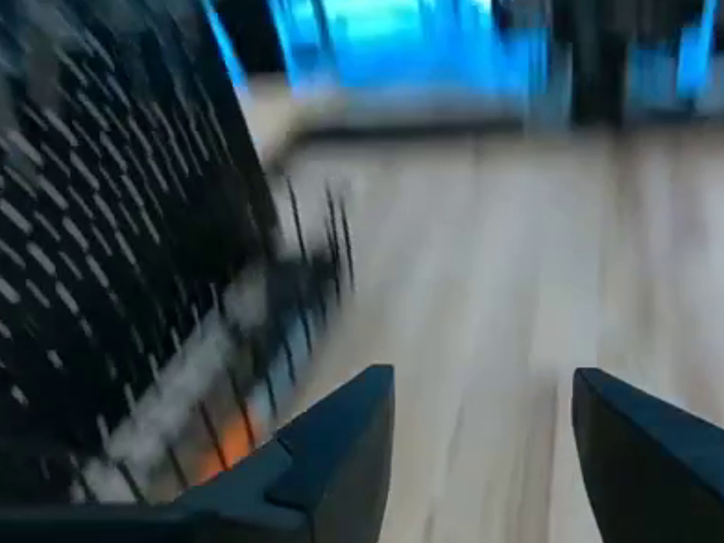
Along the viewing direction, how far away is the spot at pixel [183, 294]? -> 42.4 cm, roughly.
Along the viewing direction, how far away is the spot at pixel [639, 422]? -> 7.6 cm, roughly.
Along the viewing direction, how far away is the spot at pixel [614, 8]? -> 57.2 cm, roughly.
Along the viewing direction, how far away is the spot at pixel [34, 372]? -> 32.1 cm, roughly.
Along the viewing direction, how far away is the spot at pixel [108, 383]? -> 36.3 cm, roughly.
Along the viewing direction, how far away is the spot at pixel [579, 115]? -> 59.0 cm, roughly.
